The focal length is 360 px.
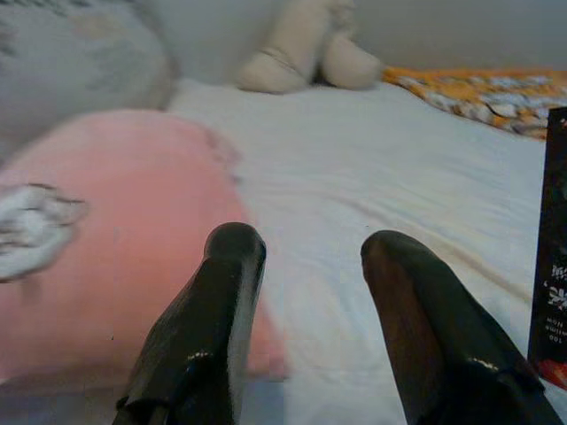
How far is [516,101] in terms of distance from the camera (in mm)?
1046

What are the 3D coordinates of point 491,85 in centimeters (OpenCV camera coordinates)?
(70.6, -43.2, 121.6)

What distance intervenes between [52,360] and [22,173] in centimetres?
15.7

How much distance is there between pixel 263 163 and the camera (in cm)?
64.9

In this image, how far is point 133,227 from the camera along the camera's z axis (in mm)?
246

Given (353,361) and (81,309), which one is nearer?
(81,309)

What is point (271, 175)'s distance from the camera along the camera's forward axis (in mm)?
604

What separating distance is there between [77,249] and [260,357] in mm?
137

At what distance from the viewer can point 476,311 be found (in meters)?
0.07

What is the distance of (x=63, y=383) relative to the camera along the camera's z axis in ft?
0.69

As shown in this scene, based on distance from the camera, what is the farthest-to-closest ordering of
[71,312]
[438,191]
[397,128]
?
1. [397,128]
2. [438,191]
3. [71,312]

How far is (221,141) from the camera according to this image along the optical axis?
45.2 centimetres

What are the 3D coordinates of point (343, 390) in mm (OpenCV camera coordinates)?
(46, 140, 280)

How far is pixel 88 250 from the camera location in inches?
8.88

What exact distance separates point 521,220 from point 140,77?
80.9cm

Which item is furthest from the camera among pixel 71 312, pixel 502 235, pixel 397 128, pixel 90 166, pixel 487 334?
pixel 397 128

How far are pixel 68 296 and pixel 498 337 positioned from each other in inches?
8.77

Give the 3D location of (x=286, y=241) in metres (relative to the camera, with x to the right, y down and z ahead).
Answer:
(0.002, 0.036, 0.434)

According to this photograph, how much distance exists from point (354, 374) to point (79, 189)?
256mm

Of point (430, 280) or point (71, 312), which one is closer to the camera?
point (430, 280)

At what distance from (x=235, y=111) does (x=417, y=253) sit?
90.8cm

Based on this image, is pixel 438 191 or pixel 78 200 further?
pixel 438 191

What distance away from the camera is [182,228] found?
0.858 feet
